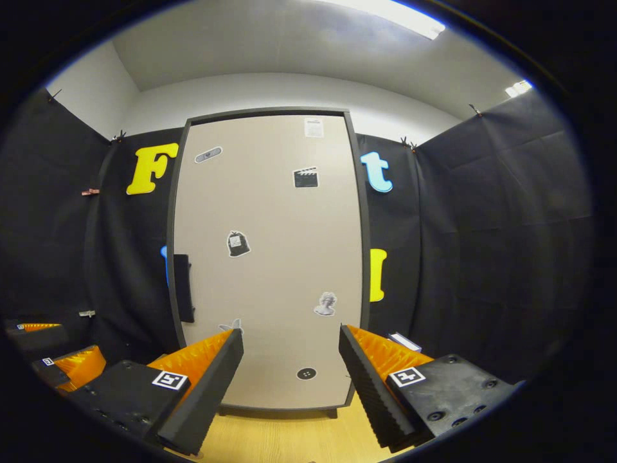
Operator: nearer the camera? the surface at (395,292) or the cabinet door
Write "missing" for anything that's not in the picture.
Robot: Of the surface at (395,292) and the cabinet door, nearest the camera position is the cabinet door.
